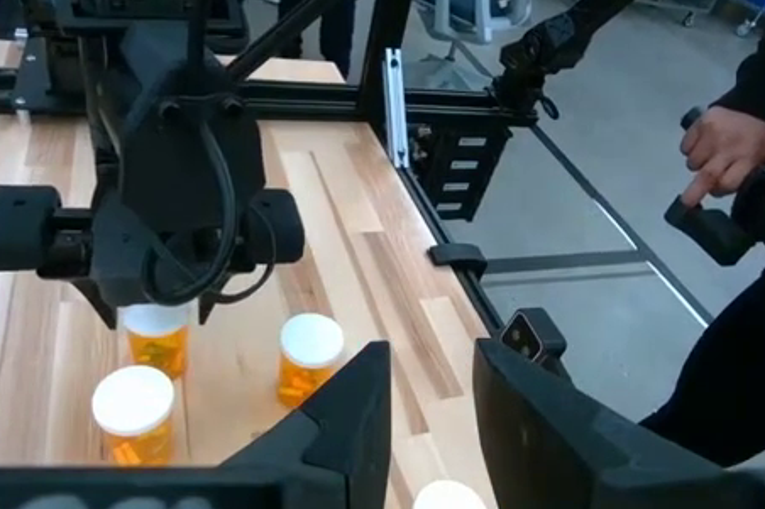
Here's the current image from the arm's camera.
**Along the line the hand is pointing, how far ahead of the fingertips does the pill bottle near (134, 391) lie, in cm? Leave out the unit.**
18.7

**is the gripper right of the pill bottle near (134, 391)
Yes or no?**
Yes.

